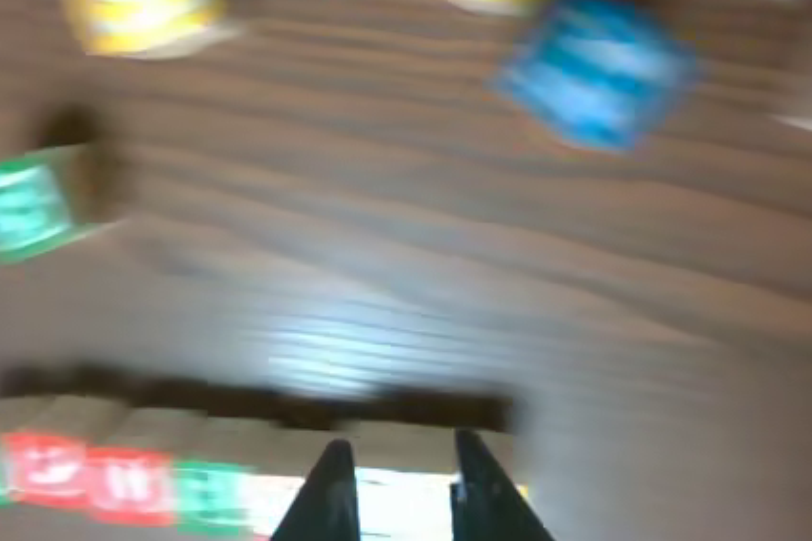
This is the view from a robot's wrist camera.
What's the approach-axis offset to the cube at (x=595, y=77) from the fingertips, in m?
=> 0.093
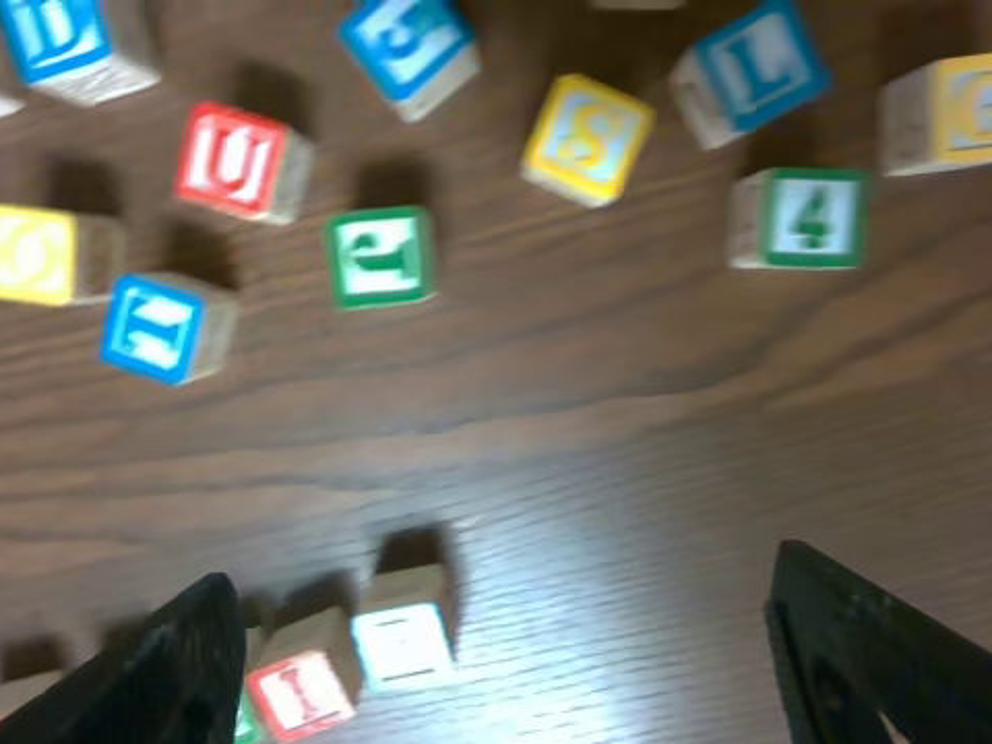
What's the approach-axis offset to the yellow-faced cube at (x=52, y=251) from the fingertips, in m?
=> 0.143
